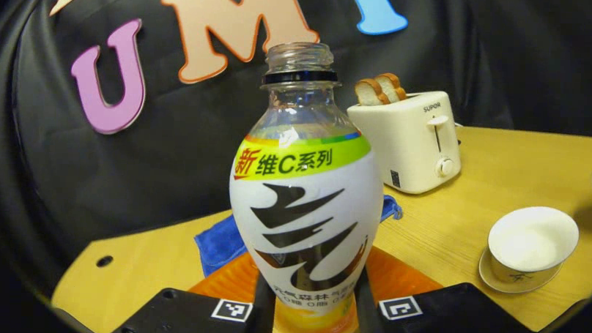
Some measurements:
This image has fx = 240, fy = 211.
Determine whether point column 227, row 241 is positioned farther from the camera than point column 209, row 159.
no
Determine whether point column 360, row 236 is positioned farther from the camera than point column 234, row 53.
no
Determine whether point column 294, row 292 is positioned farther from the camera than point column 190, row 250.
no
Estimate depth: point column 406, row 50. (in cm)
54.3
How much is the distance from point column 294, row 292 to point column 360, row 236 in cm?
4.3
